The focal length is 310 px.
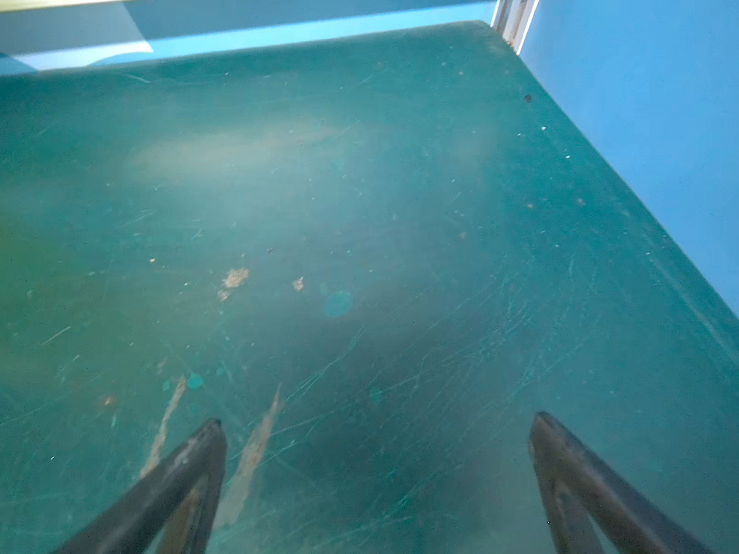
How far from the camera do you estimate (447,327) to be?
7.53 inches

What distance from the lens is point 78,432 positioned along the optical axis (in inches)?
6.51

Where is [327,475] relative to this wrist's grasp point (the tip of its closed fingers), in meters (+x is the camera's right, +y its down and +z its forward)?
(-0.020, 0.046, 0.060)

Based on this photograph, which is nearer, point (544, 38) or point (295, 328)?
point (295, 328)

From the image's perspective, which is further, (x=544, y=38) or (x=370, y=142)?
(x=544, y=38)

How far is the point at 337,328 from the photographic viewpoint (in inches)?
7.50

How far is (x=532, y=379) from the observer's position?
0.178 meters

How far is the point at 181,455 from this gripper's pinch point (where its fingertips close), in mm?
49

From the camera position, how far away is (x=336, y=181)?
24.5 centimetres

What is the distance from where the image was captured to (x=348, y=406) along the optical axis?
0.171 meters

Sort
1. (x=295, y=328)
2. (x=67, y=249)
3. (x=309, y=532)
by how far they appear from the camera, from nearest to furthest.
1. (x=309, y=532)
2. (x=295, y=328)
3. (x=67, y=249)

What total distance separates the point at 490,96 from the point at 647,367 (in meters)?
0.249

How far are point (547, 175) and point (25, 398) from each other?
366 millimetres

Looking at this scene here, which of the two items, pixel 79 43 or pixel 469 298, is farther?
pixel 79 43

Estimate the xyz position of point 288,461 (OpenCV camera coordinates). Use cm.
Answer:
(-4.0, 8.4, 16.0)

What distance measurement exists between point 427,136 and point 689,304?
216 mm

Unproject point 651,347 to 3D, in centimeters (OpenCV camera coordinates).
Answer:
(16.7, 3.9, 18.6)

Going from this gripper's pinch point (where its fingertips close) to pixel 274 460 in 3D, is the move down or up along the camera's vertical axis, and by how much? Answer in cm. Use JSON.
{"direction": "down", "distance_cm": 4.1}

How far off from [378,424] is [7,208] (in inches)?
12.04

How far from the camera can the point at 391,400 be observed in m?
0.173

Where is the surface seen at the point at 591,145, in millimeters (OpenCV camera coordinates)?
(198, -110, 268)

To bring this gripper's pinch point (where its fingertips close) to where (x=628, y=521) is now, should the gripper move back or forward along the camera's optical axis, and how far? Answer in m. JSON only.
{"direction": "back", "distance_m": 0.035}

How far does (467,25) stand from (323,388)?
42.0 cm

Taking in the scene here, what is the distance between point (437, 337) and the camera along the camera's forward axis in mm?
189

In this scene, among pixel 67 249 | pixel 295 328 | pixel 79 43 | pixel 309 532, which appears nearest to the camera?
pixel 309 532

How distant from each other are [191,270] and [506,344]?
0.205 m

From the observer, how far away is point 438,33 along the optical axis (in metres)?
0.352
